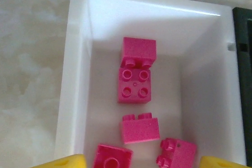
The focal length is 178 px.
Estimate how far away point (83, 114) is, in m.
0.14
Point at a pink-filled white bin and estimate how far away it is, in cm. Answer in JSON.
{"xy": [76, 80], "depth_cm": 10.6}
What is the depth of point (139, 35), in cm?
16.5
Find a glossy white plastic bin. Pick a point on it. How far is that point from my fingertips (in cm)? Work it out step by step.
Where the fingertips would meet: at (142, 164), depth ~ 9.4 cm
Glossy white plastic bin: at (149, 12), depth ~ 13.5 cm
Forward = object depth - fingertip depth = 13.5 - 9.4 = 4.1 cm
Right of the fingertips ~ 0.5 cm
Down from the fingertips ~ -10.1 cm
Distance = sqrt(forward**2 + right**2 + down**2) = sqrt(4.1**2 + 0.5**2 + (-10.1)**2) = 10.9 cm
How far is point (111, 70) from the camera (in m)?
0.19
